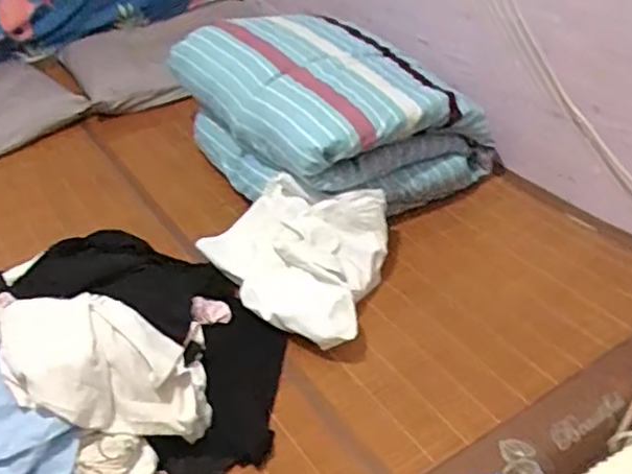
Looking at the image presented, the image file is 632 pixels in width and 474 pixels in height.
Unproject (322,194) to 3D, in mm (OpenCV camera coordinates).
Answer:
(12, -87, 1359)

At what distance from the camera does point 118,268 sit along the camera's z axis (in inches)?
47.78

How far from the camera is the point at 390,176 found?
143.0 centimetres

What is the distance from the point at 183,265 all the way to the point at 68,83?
1.172m

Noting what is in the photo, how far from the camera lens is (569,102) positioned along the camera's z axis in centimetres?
148.8

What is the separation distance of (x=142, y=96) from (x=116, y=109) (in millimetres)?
87

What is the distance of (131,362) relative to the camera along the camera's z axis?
98.5 centimetres

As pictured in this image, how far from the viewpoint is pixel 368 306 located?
1.274 m

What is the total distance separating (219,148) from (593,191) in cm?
87.4

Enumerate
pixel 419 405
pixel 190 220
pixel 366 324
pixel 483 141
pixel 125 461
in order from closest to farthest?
pixel 125 461
pixel 419 405
pixel 366 324
pixel 483 141
pixel 190 220

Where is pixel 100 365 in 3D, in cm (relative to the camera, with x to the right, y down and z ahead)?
(-31.4, 18.8, 94.8)

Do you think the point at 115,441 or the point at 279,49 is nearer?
the point at 115,441

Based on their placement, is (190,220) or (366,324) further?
(190,220)

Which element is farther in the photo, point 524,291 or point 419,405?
point 524,291

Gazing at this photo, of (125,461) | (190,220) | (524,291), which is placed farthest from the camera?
(190,220)

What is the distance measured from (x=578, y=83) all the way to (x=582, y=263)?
1.254ft

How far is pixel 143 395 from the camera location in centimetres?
99.6

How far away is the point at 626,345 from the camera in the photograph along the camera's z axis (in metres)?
1.189

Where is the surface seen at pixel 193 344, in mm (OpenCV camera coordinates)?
(-207, 182, 1112)

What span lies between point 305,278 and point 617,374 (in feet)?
1.818

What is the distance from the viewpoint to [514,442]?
1038 millimetres

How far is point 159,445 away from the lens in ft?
3.356

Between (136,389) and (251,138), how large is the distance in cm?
62.2
